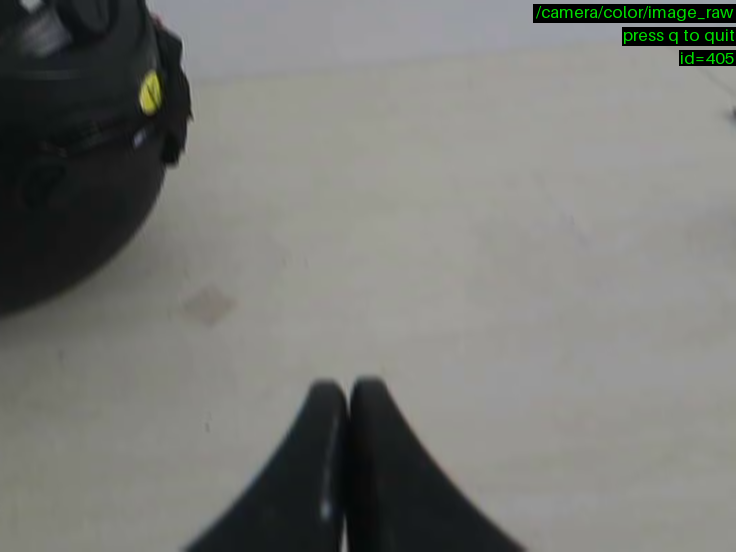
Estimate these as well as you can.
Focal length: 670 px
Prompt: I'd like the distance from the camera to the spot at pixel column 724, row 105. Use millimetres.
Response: 533 mm

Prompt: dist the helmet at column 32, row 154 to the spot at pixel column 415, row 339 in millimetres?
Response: 202 mm

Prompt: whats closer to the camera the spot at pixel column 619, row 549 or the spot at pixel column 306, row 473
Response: The spot at pixel column 306, row 473

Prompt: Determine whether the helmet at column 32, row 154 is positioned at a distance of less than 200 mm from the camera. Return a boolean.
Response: False

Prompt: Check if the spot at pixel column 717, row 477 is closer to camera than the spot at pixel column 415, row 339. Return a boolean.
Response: True

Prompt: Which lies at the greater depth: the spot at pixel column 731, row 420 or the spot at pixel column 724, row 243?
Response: The spot at pixel column 724, row 243

